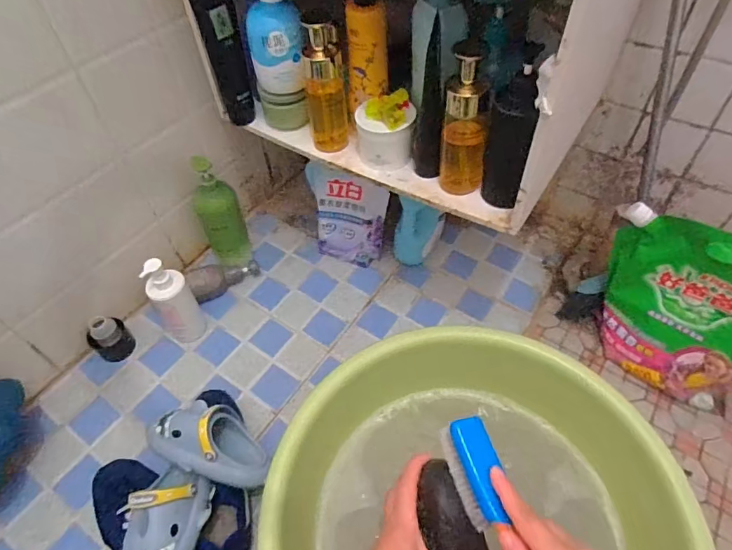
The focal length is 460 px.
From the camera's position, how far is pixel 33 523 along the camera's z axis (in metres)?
0.724

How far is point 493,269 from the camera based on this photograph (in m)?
1.029

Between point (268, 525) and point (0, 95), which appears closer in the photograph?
point (268, 525)

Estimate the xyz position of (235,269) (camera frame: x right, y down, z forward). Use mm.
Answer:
(-281, -11, 982)

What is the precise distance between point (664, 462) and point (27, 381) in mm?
948

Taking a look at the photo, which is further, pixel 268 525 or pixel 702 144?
pixel 702 144

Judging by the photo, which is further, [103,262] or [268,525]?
[103,262]

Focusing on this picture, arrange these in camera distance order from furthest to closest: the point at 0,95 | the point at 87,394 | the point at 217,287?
the point at 217,287
the point at 87,394
the point at 0,95

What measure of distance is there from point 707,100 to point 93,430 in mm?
1209

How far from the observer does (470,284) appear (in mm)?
1006

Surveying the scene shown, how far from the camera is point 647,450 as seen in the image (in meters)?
0.478

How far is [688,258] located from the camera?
2.331 ft

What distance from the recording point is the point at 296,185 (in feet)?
3.799

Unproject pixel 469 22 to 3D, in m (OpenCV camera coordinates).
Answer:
(0.134, -0.326, 0.591)

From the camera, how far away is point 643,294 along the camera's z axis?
80.4cm

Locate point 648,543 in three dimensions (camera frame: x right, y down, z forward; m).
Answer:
(0.288, 0.273, 0.465)

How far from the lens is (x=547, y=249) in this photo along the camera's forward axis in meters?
1.061

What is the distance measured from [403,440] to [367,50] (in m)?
0.539

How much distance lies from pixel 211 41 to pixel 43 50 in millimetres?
226

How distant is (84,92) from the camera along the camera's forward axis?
0.707m

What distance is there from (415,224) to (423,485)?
24.30 inches

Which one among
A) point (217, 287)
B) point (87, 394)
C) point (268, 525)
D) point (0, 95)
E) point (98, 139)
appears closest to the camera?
point (268, 525)

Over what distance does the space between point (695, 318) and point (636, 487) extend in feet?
1.300
